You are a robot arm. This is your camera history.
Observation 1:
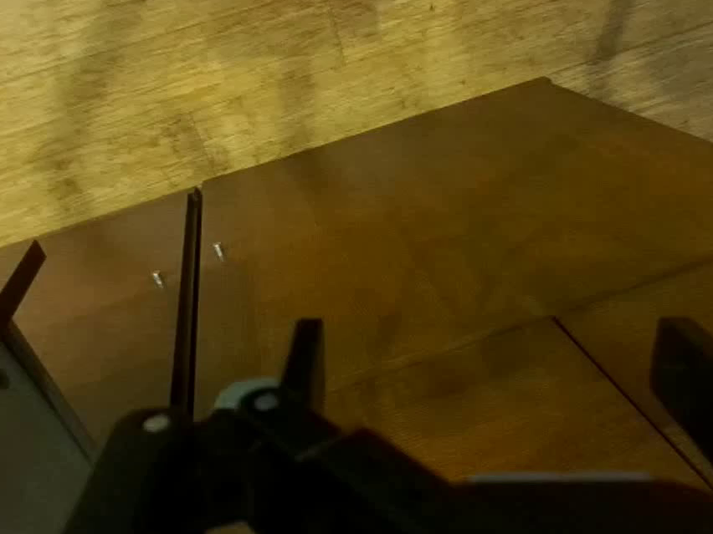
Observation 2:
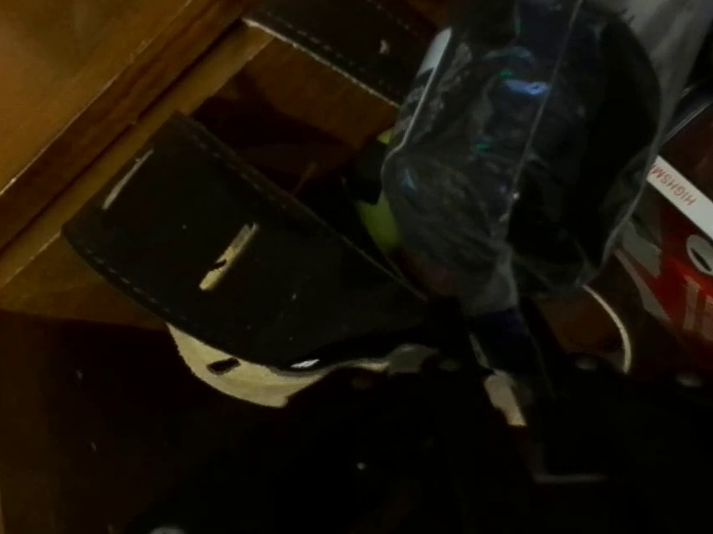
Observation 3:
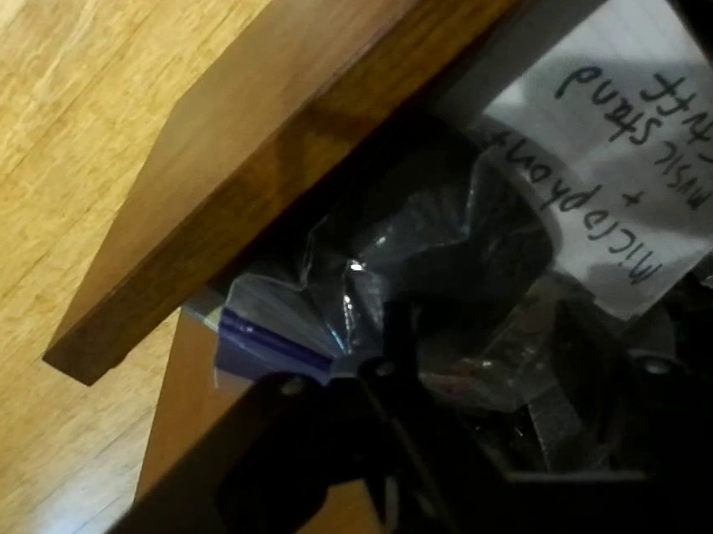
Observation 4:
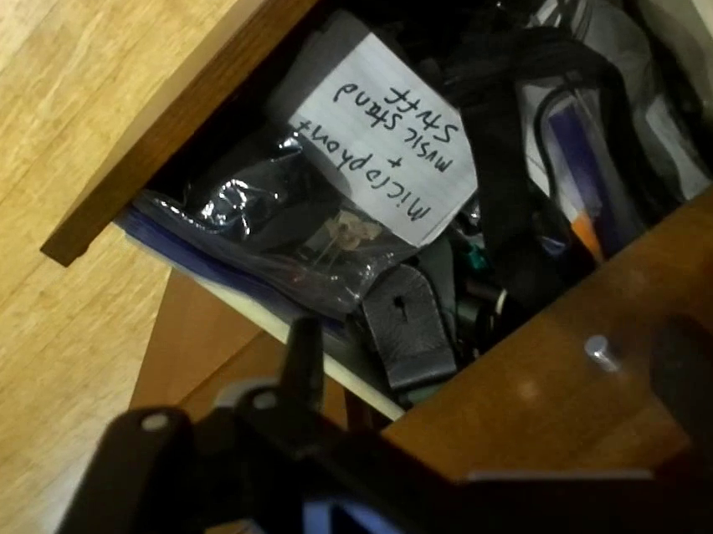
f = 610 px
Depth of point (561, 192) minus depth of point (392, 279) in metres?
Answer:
Depth difference is -0.055 meters.
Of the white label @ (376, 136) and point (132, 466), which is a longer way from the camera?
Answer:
My answer is the white label @ (376, 136).
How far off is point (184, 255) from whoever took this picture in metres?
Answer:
0.342 meters from the camera.
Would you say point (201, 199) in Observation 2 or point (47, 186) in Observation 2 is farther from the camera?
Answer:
Point (47, 186) in Observation 2 is the more distant one.
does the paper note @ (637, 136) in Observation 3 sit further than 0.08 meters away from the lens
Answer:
yep
